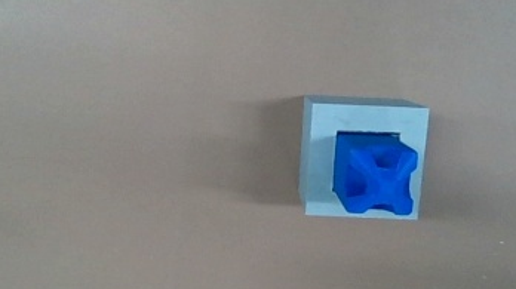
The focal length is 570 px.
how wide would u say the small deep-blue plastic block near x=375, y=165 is 59 mm.
